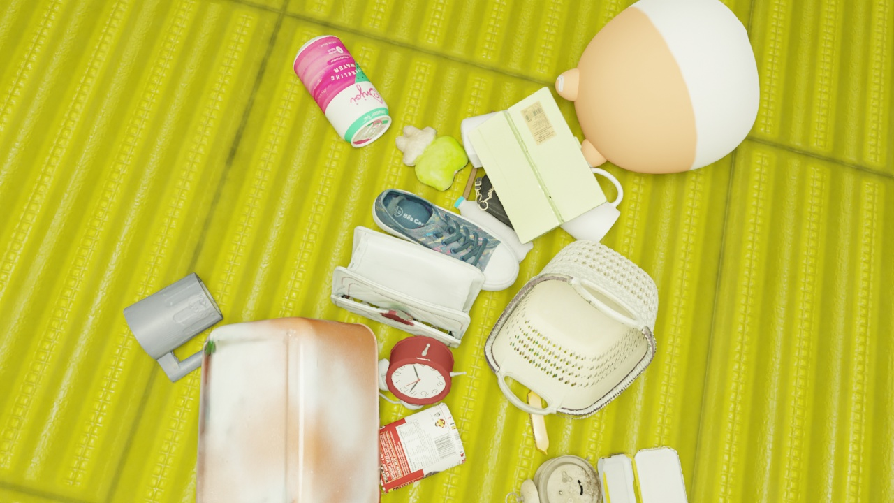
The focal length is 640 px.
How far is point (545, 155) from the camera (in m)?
0.890
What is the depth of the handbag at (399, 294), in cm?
90.4
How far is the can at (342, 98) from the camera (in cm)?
100.0
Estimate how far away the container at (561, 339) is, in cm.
86.7
